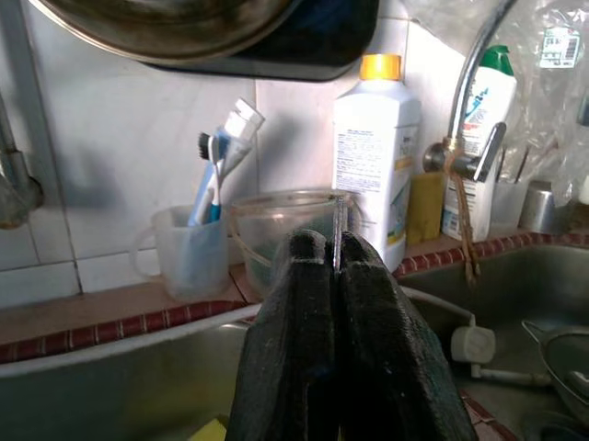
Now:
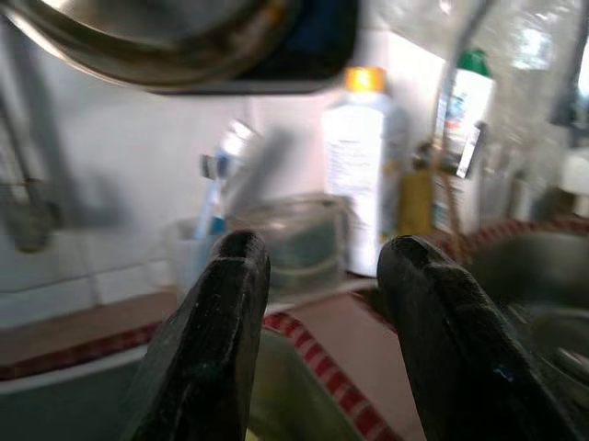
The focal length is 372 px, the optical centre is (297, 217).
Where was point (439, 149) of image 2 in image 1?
[453, 150]
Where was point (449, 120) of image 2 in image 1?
[466, 121]
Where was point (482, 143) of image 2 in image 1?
[500, 146]
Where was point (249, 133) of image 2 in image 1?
[253, 114]
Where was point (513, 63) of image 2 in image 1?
[538, 62]
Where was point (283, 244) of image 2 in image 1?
[283, 238]
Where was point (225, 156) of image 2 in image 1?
[225, 137]
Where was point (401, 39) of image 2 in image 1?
[420, 31]
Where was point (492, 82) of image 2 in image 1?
[515, 81]
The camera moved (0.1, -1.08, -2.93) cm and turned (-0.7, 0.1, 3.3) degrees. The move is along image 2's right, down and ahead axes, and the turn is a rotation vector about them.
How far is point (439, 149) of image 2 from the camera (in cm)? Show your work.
Match in image 1: (453, 150)
Lens distortion: small
Without the rotation = (453, 150) rotated by (0.7, -0.1, -3.3) degrees = (448, 136)
Parallax in y = 136 - 149 = -13 px
Pixels from centre = 136 - 217 = -81 px
Depth = (focal length × move down - pixels from centre × move ahead) / parallax = (372 × (-1.08) - (-81) × (-2.93)) / (-13) = (-401.76 - 237.33) / (-13) = -639.09 / (-13) = 49.2 cm
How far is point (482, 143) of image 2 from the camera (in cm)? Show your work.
Match in image 1: (500, 146)
Lens distortion: small
Without the rotation = (500, 146) rotated by (0.7, -0.1, -3.3) degrees = (495, 130)
Parallax in x = 495 - 482 = 13 px
Pixels from centre = 495 - 297 = 198 px
Depth = (focal length × move right - pixels from centre × move ahead) / parallax = (372 × 0.1 - 198 × (-2.93)) / 13 = (37.2 - (-580.14)) / 13 = 617.34 / 13 = 47.5 cm
